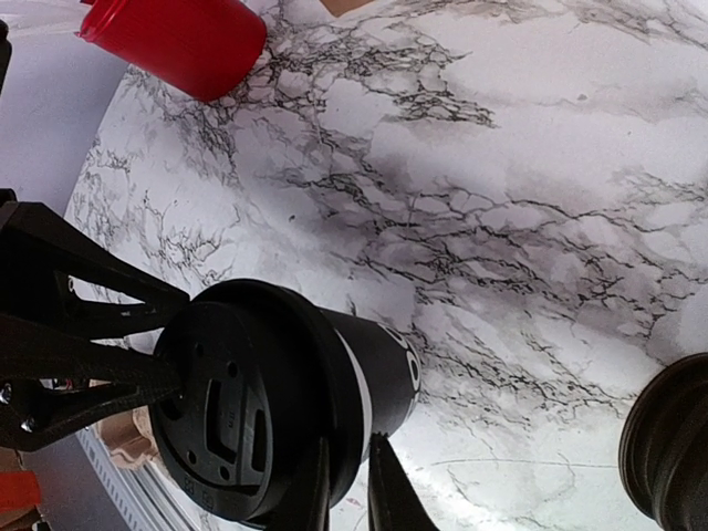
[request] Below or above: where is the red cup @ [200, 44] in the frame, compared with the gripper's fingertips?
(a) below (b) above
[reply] b
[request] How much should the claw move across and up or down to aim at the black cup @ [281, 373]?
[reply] 1.8 cm left; 1.9 cm up
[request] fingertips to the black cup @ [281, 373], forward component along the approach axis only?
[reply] 1.3 cm
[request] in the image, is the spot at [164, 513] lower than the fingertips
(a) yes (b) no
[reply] a
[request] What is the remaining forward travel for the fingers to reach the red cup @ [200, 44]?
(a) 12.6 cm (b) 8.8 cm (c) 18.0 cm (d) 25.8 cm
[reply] d
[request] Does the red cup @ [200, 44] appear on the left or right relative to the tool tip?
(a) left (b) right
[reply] a
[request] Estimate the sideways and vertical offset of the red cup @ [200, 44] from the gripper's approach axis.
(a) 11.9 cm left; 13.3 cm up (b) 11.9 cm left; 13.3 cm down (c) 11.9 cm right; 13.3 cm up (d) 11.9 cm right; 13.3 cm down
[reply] a
